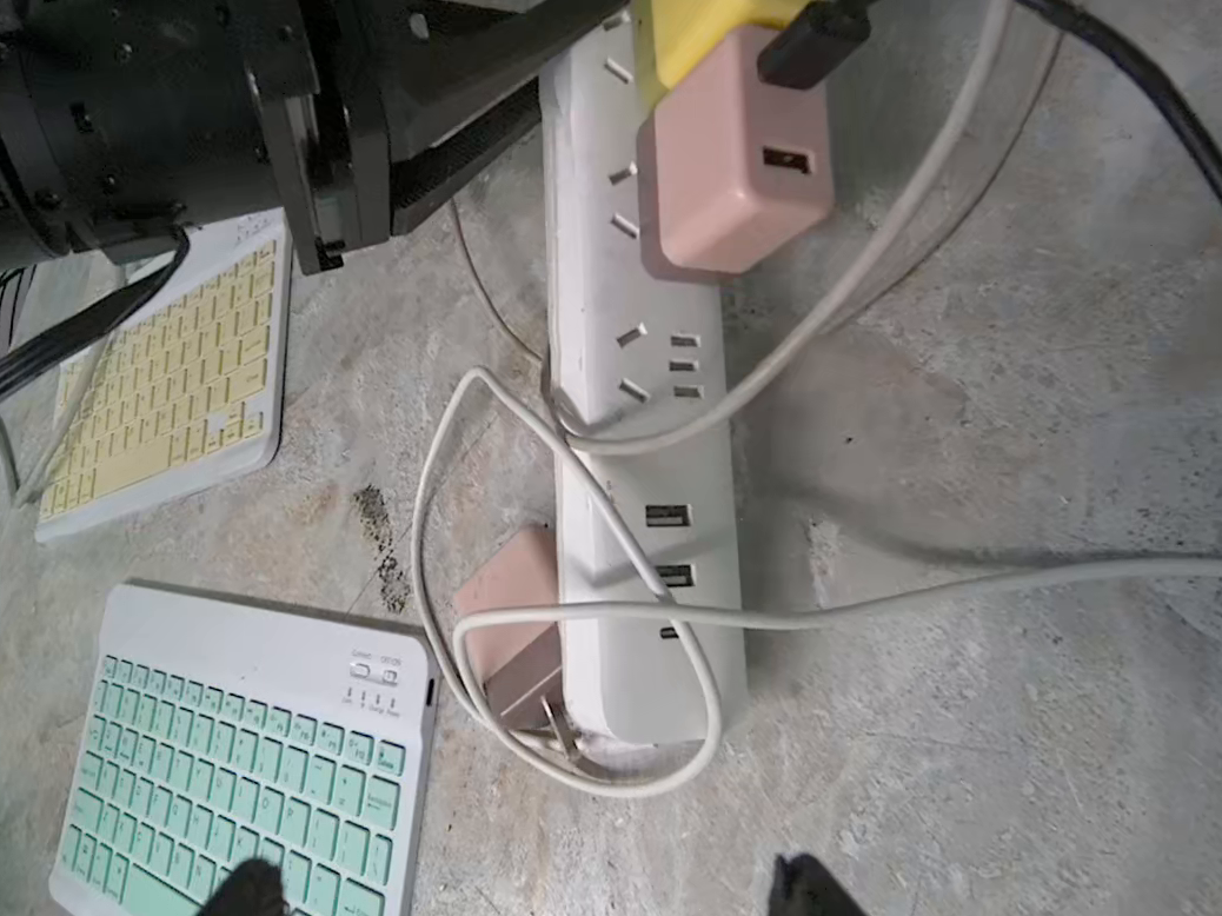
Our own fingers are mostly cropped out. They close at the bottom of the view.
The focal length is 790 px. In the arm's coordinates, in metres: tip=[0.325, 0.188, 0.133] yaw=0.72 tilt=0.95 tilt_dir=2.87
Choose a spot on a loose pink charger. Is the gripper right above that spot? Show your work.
Loose pink charger: pixel (515, 632)
Where the gripper would land: (837, 799)
Gap right in the picture ≈ -0.079 m
Gap up in the picture ≈ 0.040 m
Picture right, in the arm's axes = (cos(yaw), sin(yaw)) = (cos(0.72), sin(0.72)) = (0.752, 0.659)
Picture up, in the arm's axes = (-sin(yaw), cos(yaw)) = (-0.659, 0.752)
Move = gap right * picture right + gap up * picture up = -0.079 * (0.752, 0.659) + 0.040 * (-0.659, 0.752) = (-0.086, -0.022) m
Goal = tip + move = (0.325, 0.188) + (-0.086, -0.022) = (0.239, 0.166) m
Length of the move = sqrt((-0.086)^2 + (-0.022)^2) = 0.089 m
Lined up (within 0.02 m)? 0.089 >= 0.02, so no
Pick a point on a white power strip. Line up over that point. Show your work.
White power strip: pixel (645, 479)
Where the gripper would land: (837, 799)
Gap right in the picture ≈ -0.027 m
Gap up in the picture ≈ 0.071 m
Picture right, in the arm's axes = (cos(yaw), sin(yaw)) = (cos(0.72), sin(0.72)) = (0.752, 0.659)
Picture up, in the arm's axes = (-sin(yaw), cos(yaw)) = (-0.659, 0.752)
Move = gap right * picture right + gap up * picture up = -0.027 * (0.752, 0.659) + 0.071 * (-0.659, 0.752) = (-0.067, 0.036) m
Goal = tip + move = (0.325, 0.188) + (-0.067, 0.036) = (0.258, 0.224) m
Length of the move = sqrt((-0.067)^2 + 0.036^2) = 0.076 m
Lined up before moving (within 0.02 m)? 0.076 >= 0.02, so no
